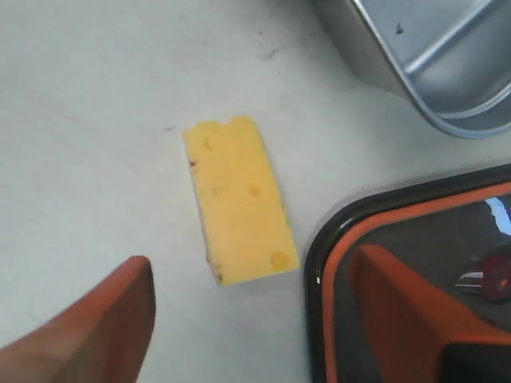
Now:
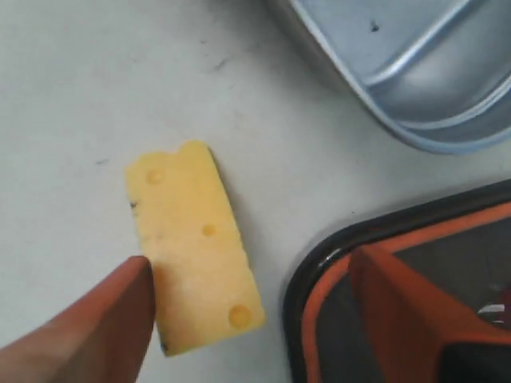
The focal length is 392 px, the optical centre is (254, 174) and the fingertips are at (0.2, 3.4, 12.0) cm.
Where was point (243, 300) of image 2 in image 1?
[282, 249]
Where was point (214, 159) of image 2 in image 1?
[259, 132]
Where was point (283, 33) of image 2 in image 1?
[325, 29]
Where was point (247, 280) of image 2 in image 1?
[286, 234]
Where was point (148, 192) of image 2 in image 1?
[204, 155]
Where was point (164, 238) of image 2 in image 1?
[219, 194]
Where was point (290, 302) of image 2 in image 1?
[313, 258]
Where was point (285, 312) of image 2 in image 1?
[308, 265]
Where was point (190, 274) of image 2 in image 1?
[239, 224]
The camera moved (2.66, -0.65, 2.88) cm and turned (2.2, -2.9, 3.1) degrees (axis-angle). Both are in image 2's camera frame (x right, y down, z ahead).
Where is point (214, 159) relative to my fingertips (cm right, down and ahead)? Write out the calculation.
Match in image 1: (259, 132)
Lens distortion: small
With the camera's turn undone = (259, 132) rotated by (-2.2, 2.9, -3.1) degrees = (277, 146)
Disparity in x = 277 - 214 = 63 px
Pixels from centre = 277 - 254 = 23 px
Depth = (focal length · move right - pixels from centre · move ahead) / disparity = (392 · 2.66 - 23 · 2.88) / 63 = (1042.72 - 66.24) / 63 = 976.48 / 63 = 15.5 cm
Right of the camera = (x - centre x) · depth / focal length = (214 - 254) · 15.5 / 392 = -1.6 cm
Down from the camera = (y - centre y) · depth / focal length = (159 - 174) · 15.5 / 392 = -0.6 cm
From the fingertips = (right, down, depth) - fingertips = (-1.6, -0.6, 15.5) - (0.2, 3.4, 12.0) = (-1.8, -4.0, 3.5) cm
Would closing now pinch that exact spot? no
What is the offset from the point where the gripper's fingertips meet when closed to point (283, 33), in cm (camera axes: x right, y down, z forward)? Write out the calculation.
Match in image 1: (325, 29)
Lens distortion: small
With the camera's turn undone = (325, 29) rotated by (-2.2, 2.9, -3.1) degrees = (337, 40)
Disparity in x = 337 - 283 = 54 px
Pixels from centre = 337 - 254 = 83 px
Depth = (focal length · move right - pixels from centre · move ahead) / disparity = (392 · 2.66 - 83 · 2.88) / 54 = (1042.72 - 239.04) / 54 = 803.68 / 54 = 14.9 cm
Right of the camera = (x - centre x) · depth / focal length = (283 - 254) · 14.9 / 392 = 1.1 cm
Down from the camera = (y - centre y) · depth / focal length = (33 - 174) · 14.9 / 392 = -5.4 cm
From the fingertips = (right, down, depth) - fingertips = (1.1, -5.4, 14.9) - (0.2, 3.4, 12.0) = (0.9, -8.8, 2.9) cm
Would closing now pinch that exact spot? no
